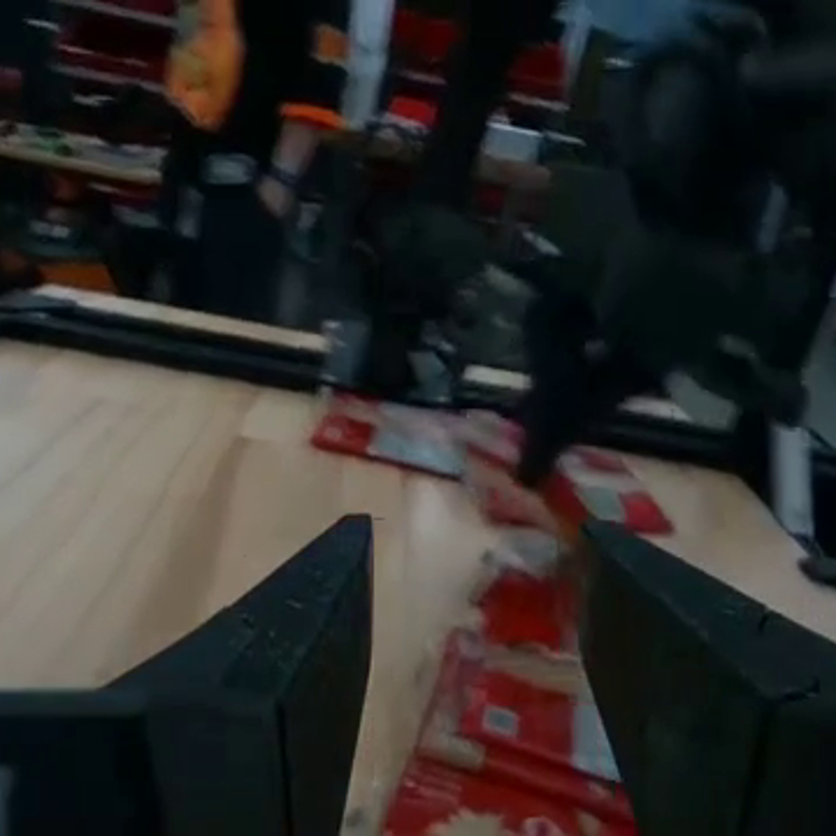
[request] My fingers vs the barcode near [500, 721]: how far apart, left to right?
[reply] 26 mm right
[request] With 400 mm more along my pointing direction, would I still be short of the barcode near [500, 721]?
[reply] no
